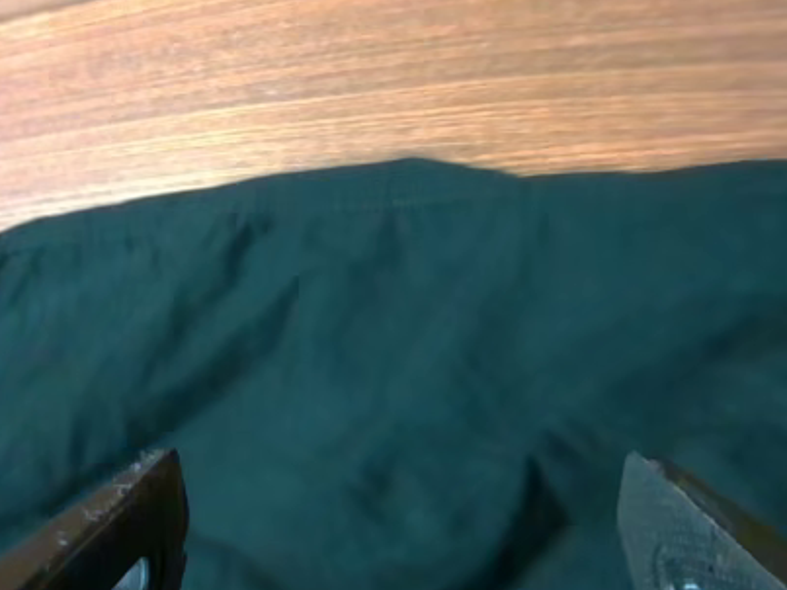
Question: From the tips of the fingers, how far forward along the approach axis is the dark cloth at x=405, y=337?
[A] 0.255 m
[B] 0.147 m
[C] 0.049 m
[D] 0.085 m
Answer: B

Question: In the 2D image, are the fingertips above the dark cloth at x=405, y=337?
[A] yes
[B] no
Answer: B

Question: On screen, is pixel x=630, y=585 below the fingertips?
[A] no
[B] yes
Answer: B

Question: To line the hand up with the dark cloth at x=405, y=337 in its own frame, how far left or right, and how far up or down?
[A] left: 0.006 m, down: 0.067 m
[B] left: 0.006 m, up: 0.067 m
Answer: A

